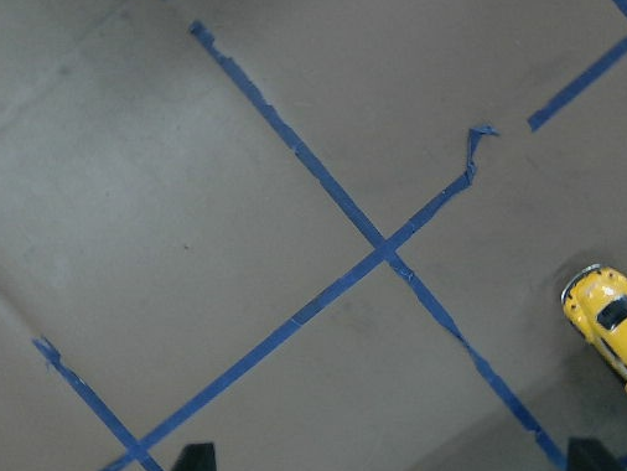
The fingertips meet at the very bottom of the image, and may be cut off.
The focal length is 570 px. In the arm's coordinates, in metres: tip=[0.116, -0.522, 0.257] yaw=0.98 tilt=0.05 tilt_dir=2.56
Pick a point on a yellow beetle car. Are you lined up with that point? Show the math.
Yellow beetle car: at (604, 305)
Where the gripper would land: (364, 312)
Gap right in the picture: about 0.162 m
Gap up in the picture: about 0.006 m
Picture right, in the arm's axes = (cos(yaw), sin(yaw)) = (cos(0.98), sin(0.98)) = (0.557, 0.830)
Picture up, in the arm's axes = (-sin(yaw), cos(yaw)) = (-0.830, 0.557)
Move = gap right * picture right + gap up * picture up = 0.162 * (0.557, 0.830) + 0.006 * (-0.830, 0.557) = (0.085, 0.138) m
Goal = tip + move = (0.116, -0.522) + (0.085, 0.138) = (0.201, -0.384) m
Distance to move = sqrt(0.085^2 + 0.138^2) = 0.162 m
Lined up (within 0.02 m)? 0.162 >= 0.02, so no
